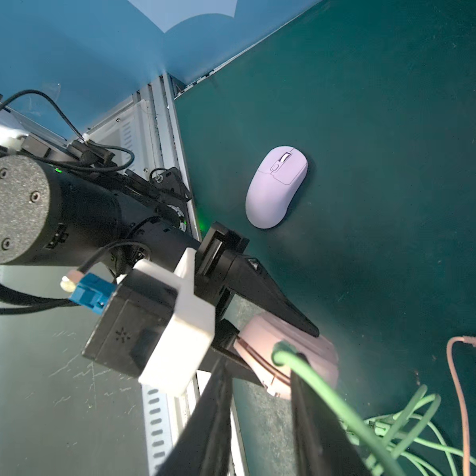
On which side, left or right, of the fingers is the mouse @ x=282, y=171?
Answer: Right, judging by the image.
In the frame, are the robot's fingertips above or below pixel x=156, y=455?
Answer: In the frame, the robot's fingertips are above pixel x=156, y=455.
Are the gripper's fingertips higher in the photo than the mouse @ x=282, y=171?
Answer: Nope.
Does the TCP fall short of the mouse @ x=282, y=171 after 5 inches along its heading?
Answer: yep
